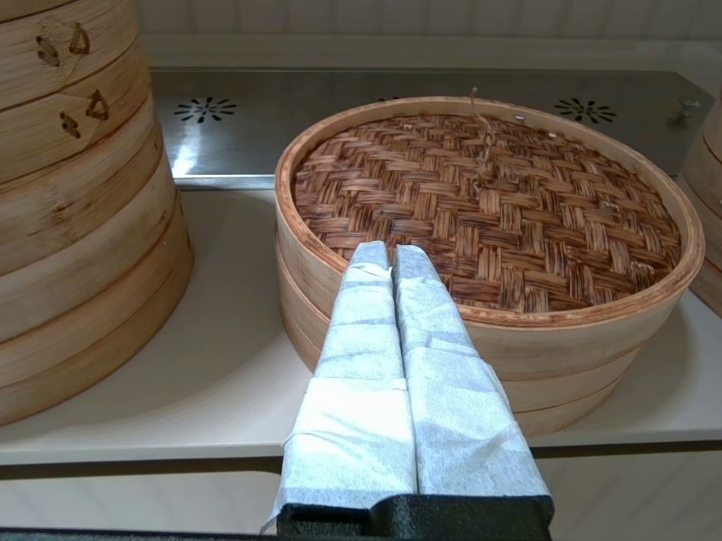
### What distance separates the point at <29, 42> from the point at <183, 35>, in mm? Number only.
510

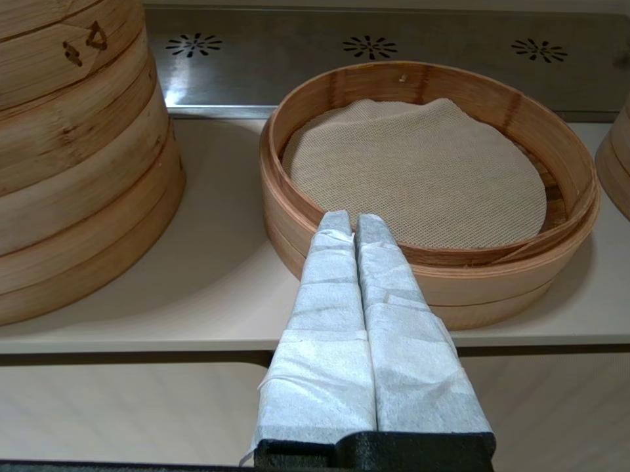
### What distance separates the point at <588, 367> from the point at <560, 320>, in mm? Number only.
62

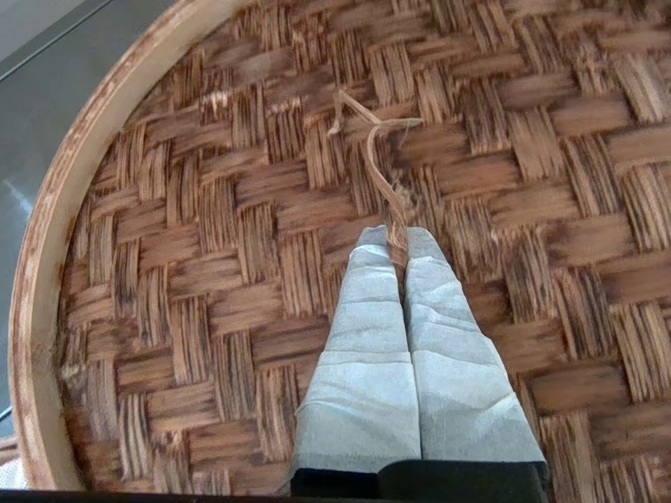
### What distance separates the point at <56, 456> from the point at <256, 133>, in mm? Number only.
131

